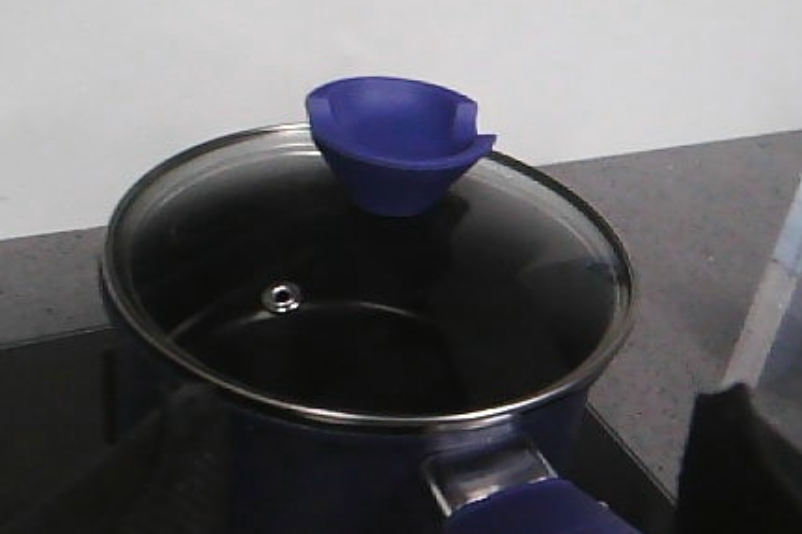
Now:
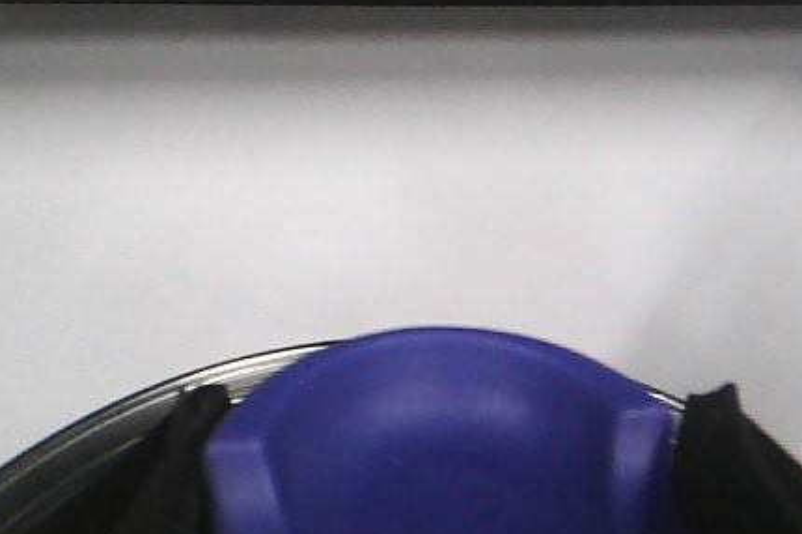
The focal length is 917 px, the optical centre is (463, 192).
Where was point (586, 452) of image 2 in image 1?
moved
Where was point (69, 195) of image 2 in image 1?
out of view
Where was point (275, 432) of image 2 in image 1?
on the gripper
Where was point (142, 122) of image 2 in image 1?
out of view
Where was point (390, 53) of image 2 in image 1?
out of view
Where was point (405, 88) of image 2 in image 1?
out of view
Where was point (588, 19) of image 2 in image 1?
out of view
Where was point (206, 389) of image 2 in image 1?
on the gripper
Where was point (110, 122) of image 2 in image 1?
out of view
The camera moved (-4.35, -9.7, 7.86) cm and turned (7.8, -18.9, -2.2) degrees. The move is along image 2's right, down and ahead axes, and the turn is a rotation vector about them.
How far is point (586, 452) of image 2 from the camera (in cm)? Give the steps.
In image 1: it moved, so can't triangulate
Estimated depth ~ 10.9 cm
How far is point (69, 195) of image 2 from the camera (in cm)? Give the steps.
In image 1: out of view, so can't triangulate
Estimated depth ~ 36.2 cm
